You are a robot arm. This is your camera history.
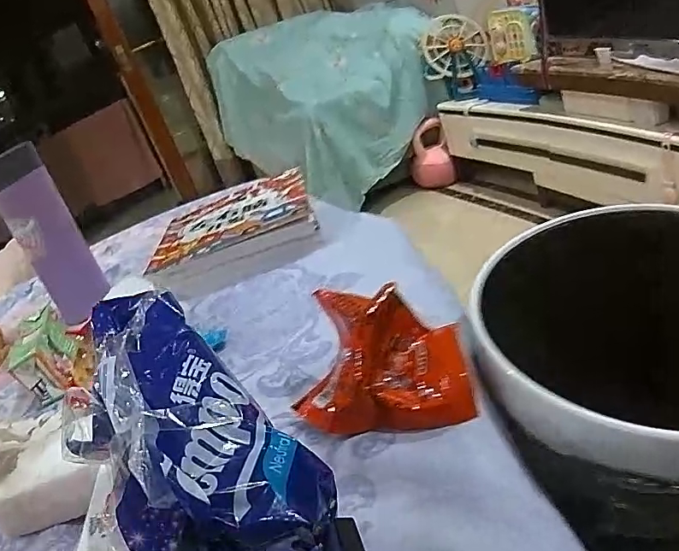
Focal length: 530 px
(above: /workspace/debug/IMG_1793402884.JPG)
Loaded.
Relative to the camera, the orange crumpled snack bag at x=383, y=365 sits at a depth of 0.2 metres.
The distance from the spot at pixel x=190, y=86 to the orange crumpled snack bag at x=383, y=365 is 2.5 metres.
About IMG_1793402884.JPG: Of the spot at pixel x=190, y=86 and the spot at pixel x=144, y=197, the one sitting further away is the spot at pixel x=144, y=197.
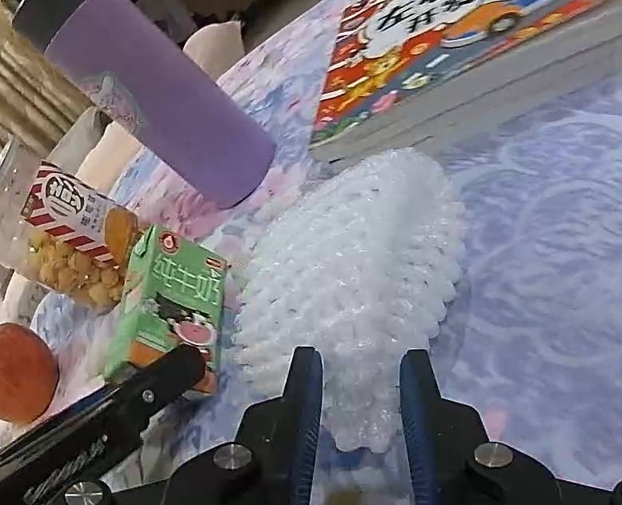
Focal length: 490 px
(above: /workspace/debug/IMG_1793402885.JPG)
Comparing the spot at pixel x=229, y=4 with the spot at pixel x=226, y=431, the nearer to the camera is the spot at pixel x=226, y=431.
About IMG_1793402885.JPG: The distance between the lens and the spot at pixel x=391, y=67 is 0.2 metres.
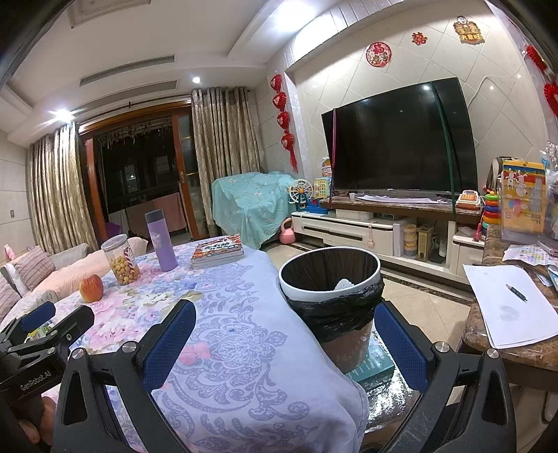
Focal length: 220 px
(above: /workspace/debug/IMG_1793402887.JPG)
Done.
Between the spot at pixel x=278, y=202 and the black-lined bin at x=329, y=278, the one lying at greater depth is the spot at pixel x=278, y=202.
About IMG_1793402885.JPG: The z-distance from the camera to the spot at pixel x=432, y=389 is 0.1 metres.
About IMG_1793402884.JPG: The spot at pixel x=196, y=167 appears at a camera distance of 2.8 metres.
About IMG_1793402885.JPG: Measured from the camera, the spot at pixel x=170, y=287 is 0.2 metres away.
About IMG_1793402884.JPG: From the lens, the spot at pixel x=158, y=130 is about 2.6 metres away.
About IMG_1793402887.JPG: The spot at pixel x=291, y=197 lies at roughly 2.1 metres from the camera.
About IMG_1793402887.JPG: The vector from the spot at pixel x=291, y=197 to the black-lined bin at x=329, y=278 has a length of 1.7 metres.
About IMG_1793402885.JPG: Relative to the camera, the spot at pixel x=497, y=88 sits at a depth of 0.2 metres.
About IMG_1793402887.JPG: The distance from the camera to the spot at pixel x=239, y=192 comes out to 2.3 metres.
